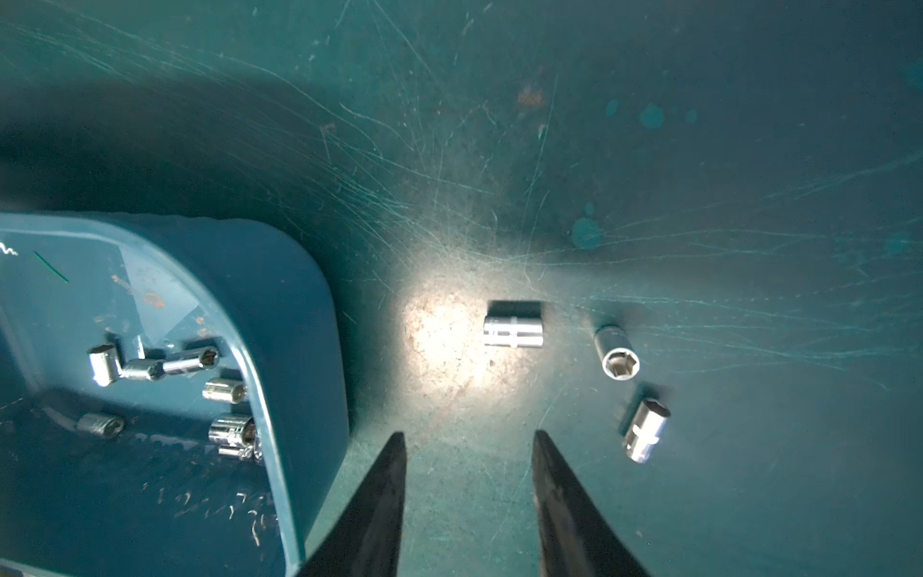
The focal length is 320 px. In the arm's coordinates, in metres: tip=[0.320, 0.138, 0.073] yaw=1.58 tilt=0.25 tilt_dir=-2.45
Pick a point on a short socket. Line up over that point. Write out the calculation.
Short socket: at (652, 415)
Going straight down, the gripper lands at: (492, 355)
Error right in the picture ≈ 0.071 m
Error up in the picture ≈ -0.017 m
Picture right, in the arm's axes = (cos(yaw), sin(yaw)) = (cos(1.58), sin(1.58)) = (-0.009, 1.000)
Picture up, in the arm's axes = (-sin(yaw), cos(yaw)) = (-1.000, -0.009)
Move = error right × picture right + error up × picture up = 0.071 × (-0.009, 1.000) + (-0.017) × (-1.000, -0.009) = (0.016, 0.071) m
Goal = tip + move = (0.320, 0.138) + (0.016, 0.071) = (0.336, 0.209) m
Distance to move = √(0.016² + 0.071²) = 0.073 m
Lined up to begin with (within 0.02 m)? 0.073 ≥ 0.02, so no
